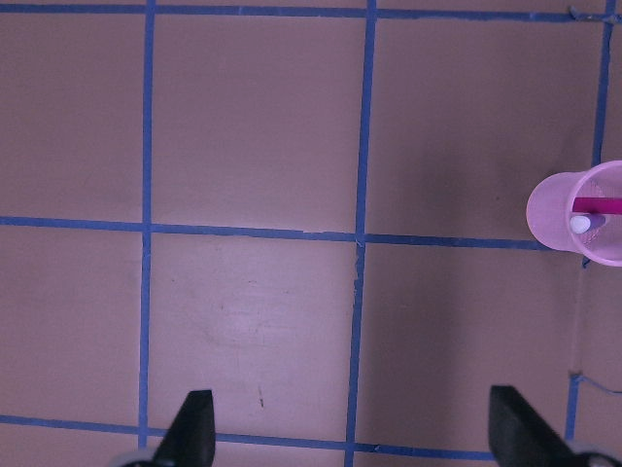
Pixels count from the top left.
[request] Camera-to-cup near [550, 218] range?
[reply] Looks like 421 millimetres.
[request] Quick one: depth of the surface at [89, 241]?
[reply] Roughly 512 millimetres from the viewpoint.
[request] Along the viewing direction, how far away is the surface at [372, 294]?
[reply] Its depth is about 497 millimetres.
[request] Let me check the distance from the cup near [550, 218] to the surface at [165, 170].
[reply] About 398 millimetres.
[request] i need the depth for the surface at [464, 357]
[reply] I'd estimate 496 millimetres.
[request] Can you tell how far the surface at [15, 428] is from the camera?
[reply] I'd say 534 millimetres.
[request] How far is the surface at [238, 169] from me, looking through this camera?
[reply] Roughly 496 millimetres from the viewpoint.
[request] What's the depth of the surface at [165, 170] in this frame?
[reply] The surface at [165, 170] sits about 501 millimetres away.
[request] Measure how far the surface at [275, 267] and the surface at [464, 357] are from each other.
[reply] Looks like 231 millimetres.
